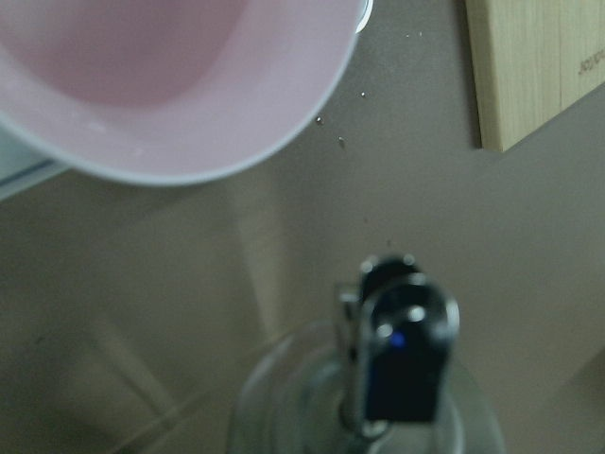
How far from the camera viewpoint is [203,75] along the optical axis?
0.123 metres

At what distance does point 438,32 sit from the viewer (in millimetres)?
255

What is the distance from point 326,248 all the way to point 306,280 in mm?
23

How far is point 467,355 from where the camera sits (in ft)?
1.317

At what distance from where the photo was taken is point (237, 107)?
0.342ft

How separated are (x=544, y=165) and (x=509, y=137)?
0.281 ft

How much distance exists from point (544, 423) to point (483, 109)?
472 millimetres

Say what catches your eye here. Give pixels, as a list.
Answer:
- spout (396,365)

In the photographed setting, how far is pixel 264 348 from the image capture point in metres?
0.271

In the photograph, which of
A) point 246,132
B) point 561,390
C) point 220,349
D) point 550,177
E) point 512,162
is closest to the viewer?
point 246,132

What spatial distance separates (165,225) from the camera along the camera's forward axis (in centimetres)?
21.2

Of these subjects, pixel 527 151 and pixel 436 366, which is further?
pixel 527 151

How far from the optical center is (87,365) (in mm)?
216

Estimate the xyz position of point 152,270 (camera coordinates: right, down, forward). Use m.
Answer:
(-0.075, 0.022, 0.216)

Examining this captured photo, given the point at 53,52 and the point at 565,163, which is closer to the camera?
the point at 53,52

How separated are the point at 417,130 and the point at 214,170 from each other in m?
0.214

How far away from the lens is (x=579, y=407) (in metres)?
0.611

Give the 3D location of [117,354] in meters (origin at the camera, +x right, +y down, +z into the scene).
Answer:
(-0.095, 0.065, 0.222)
